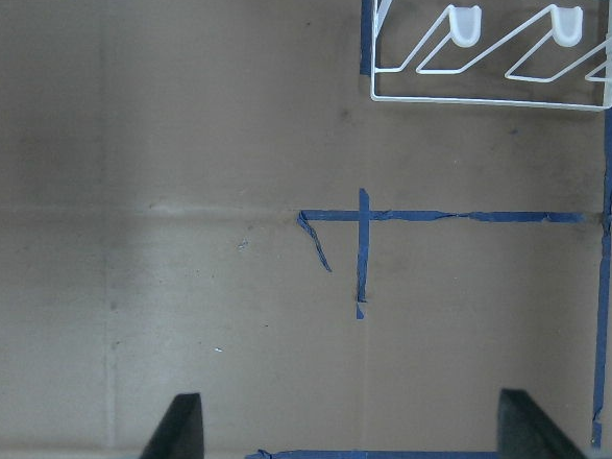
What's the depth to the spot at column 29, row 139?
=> Approx. 47 cm
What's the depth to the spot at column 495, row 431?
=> Approx. 48 cm
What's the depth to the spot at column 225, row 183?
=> Approx. 47 cm
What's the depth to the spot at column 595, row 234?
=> Approx. 47 cm
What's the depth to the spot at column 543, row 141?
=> Approx. 46 cm
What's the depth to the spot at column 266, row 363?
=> Approx. 48 cm
